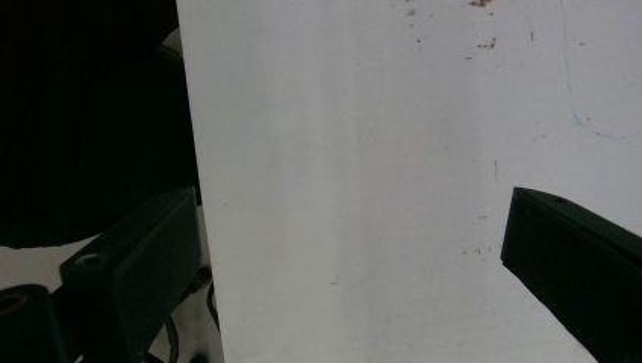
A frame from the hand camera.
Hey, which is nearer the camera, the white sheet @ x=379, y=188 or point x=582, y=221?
point x=582, y=221

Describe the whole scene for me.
A flat white surface with a few brown specks, dark scuffs and a thin blue line takes up most of the view. The black gripper fingers show at the left and right. Past the surface's left edge there is a large dark shape, with some black cables on a pale area below it.

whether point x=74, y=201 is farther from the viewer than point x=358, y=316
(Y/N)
Y

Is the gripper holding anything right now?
No, the fingers are open with nothing between them.

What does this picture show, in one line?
A wrist camera view of a mostly bare, slightly marked white surface between two black gripper fingers.

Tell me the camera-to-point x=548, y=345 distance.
around 0.269 m

